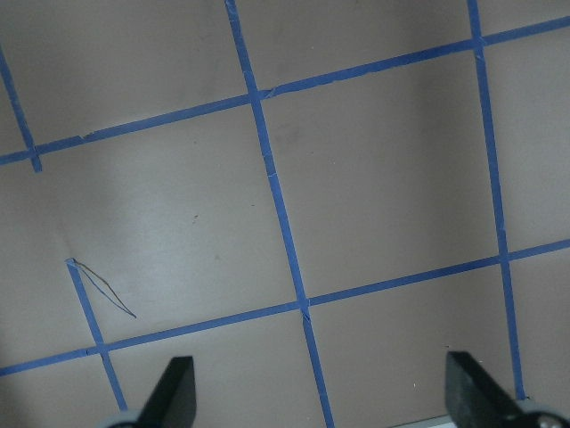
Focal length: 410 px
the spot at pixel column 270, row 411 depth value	52.0 centimetres.
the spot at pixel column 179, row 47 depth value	42.5 centimetres.
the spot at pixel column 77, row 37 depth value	42.1 centimetres.
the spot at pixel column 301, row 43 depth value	42.6 centimetres.
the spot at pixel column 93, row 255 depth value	47.1 centimetres.
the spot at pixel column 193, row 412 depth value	14.5 centimetres.
